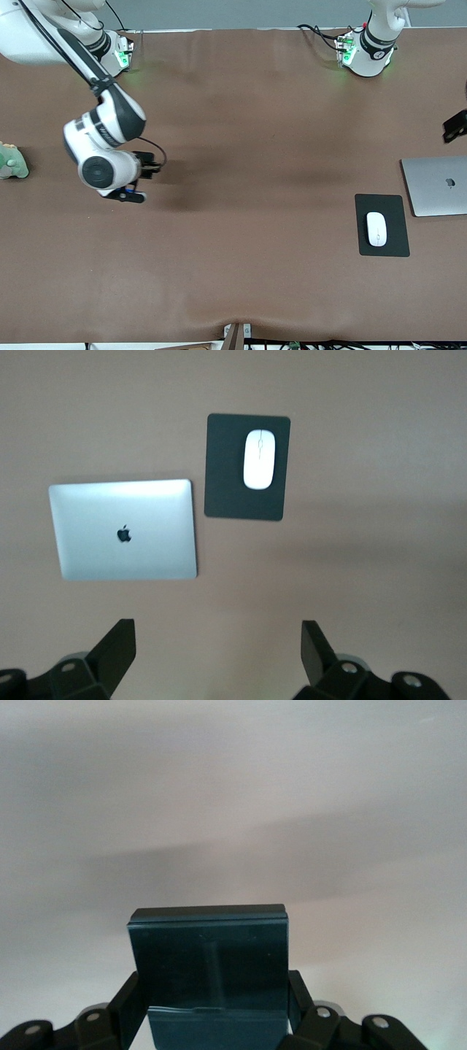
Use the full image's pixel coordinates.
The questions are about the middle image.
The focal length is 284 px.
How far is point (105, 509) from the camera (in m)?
0.593
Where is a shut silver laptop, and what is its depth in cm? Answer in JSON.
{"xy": [124, 528], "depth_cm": 59.8}
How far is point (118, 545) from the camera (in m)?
0.606
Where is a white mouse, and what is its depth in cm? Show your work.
Position in the image: (259, 459)
Edges: (256, 489), (262, 429)
Size in the image = √((262 - 256)² + (489 - 429)²) = 60 px
Physical size ≈ 11.7 cm
Depth = focal length · physical size / size in the image = 284 · 11.7 / 60 = 55.4 cm
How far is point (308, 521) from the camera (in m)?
0.588
